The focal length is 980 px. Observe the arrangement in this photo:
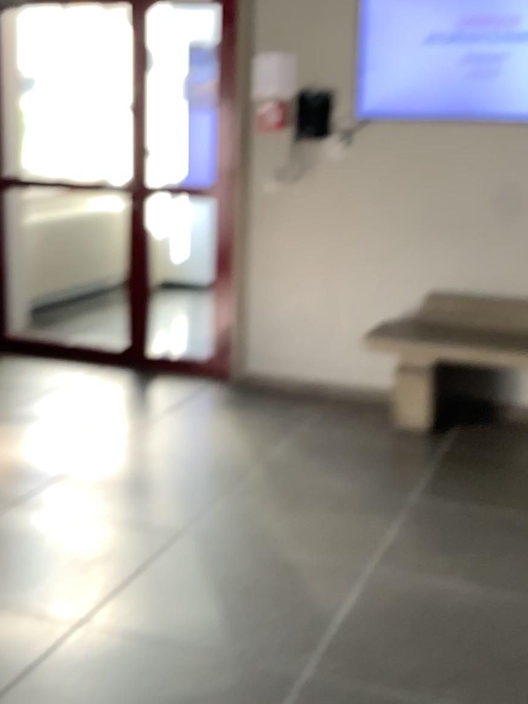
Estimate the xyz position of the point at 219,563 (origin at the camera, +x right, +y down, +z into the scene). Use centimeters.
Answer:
(-15, 69, 326)

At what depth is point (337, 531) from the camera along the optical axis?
353 cm

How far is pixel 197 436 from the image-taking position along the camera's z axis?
458 centimetres

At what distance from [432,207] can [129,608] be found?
2.80m

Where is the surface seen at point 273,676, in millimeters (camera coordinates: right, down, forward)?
(25, 841, 2606)

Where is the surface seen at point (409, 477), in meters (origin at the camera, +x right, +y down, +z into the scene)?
(0.60, 0.52, 4.11)

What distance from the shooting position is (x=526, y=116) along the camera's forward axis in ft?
15.2

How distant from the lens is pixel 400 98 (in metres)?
4.84

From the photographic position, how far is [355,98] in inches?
194

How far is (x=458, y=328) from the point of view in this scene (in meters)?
4.86

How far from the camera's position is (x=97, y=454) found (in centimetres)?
427

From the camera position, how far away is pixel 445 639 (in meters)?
2.79

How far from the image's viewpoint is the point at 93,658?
2682mm
